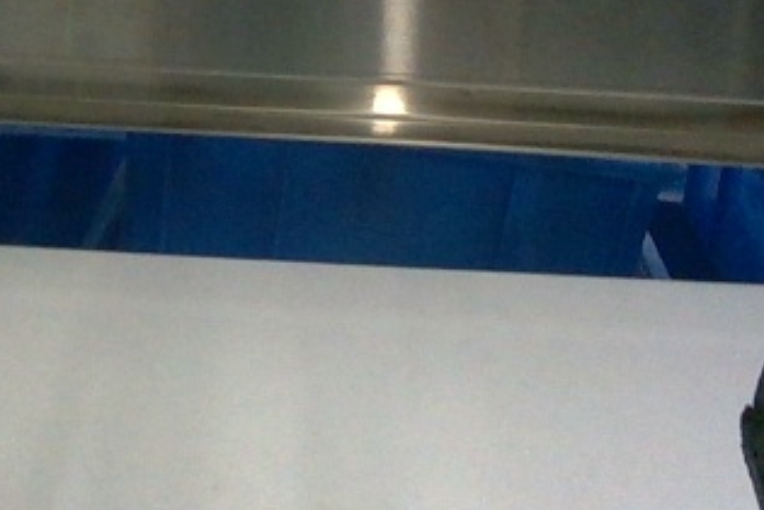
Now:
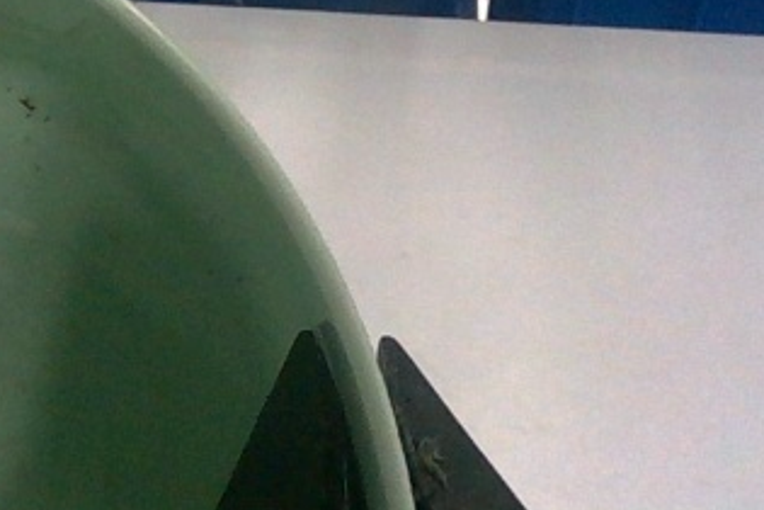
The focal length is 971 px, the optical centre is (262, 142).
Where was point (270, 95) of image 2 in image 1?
out of view
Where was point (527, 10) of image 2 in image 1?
[128, 233]
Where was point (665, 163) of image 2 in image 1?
[28, 392]
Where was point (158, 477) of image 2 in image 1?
out of view
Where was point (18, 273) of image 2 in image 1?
out of view
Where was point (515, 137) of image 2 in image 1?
out of view
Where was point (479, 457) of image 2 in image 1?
on the gripper
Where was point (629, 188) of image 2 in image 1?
out of view
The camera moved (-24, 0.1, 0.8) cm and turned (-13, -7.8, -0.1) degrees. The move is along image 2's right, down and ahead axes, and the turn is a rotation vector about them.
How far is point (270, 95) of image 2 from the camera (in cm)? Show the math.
In image 1: out of view, so can't triangulate
Depth ≈ 51.1 cm
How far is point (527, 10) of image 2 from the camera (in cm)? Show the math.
In image 1: (128, 233)
Lens distortion: small
Without the rotation = (128, 233) rotated by (13, 7.8, 0.1) degrees = (261, 11)
Shift in x = 261 − 527 = -266 px
Pixels from centre = 261 − 262 = -1 px
Depth = (focal length × move right − pixels from centre × move ahead) ÷ shift = (971 × (-24) − (-1) × 0.8) ÷ (-266) = (-23304 − (-0.8)) ÷ (-266) = -23303.2 ÷ (-266) = 87.6 cm
